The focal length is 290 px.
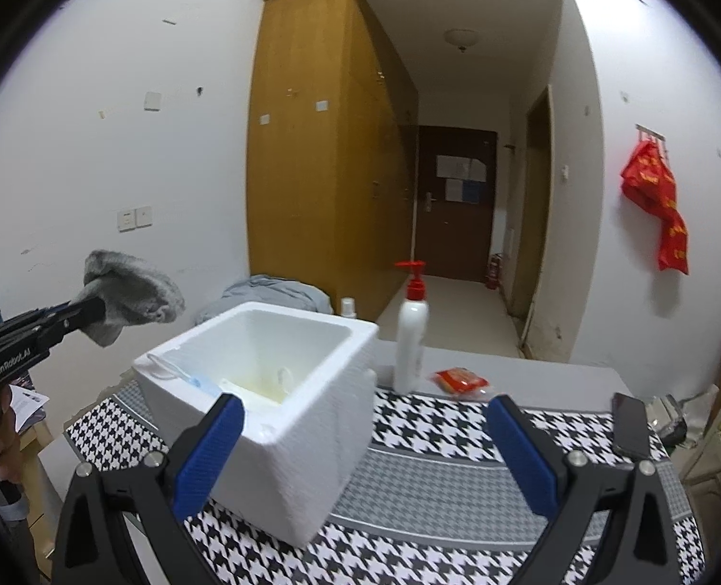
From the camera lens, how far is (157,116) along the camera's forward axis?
876 mm

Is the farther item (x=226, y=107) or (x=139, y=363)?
(x=226, y=107)

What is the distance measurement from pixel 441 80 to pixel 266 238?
9.688 feet

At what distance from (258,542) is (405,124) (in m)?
3.27

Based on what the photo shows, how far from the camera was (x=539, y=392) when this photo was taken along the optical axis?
1.346 feet

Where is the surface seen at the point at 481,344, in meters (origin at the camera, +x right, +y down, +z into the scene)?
(0.950, 0.397, 2.135)

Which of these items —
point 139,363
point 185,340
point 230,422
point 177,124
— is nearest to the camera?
point 230,422

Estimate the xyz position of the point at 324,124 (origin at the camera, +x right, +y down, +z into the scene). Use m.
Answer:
(-0.183, -0.866, 1.323)

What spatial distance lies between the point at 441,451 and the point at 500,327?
2.43 meters

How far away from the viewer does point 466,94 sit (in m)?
3.03

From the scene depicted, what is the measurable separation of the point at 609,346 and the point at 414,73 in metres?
3.29

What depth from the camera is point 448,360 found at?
0.52 meters

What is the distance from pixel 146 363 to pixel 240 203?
1.56 m

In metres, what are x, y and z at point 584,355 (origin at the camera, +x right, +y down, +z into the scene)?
(1.107, 0.290, 1.112)

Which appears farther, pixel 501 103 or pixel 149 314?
pixel 501 103

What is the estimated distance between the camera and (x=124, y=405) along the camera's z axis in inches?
13.46

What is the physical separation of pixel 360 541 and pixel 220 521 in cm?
14.5

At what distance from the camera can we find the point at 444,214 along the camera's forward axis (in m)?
3.65

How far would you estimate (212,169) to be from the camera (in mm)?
1293

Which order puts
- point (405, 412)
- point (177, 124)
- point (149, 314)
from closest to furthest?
point (149, 314) < point (405, 412) < point (177, 124)

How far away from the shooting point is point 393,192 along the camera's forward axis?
255.1 centimetres

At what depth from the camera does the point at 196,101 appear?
1048 mm
